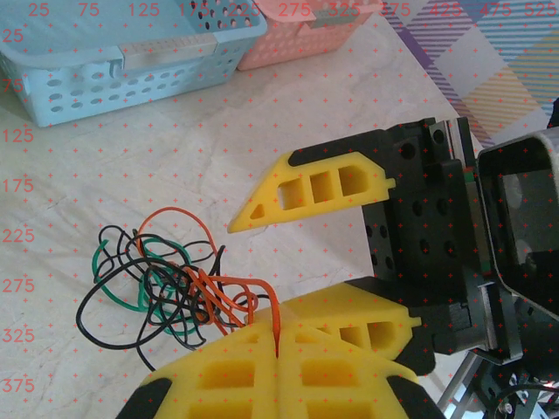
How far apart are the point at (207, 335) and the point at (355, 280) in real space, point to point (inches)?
The distance of the point at (207, 335) from the point at (355, 280) is about 5.6 inches.
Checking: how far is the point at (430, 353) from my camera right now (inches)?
The estimated depth of the point at (430, 353) from the camera is 4.9 inches.
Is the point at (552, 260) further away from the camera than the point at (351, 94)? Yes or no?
no
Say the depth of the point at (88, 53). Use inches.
From the viewpoint of this photo, the point at (88, 53) is 8.6 inches away.
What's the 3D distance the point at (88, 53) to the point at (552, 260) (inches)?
The vector from the point at (88, 53) to the point at (552, 260) has a length of 10.2 inches.
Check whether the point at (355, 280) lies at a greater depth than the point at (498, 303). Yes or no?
yes
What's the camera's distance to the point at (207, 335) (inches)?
The distance from the camera to the point at (207, 335) is 10.4 inches.
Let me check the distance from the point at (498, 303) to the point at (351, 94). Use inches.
The actual distance between the point at (498, 303) and the point at (351, 94) is close to 15.4 inches.
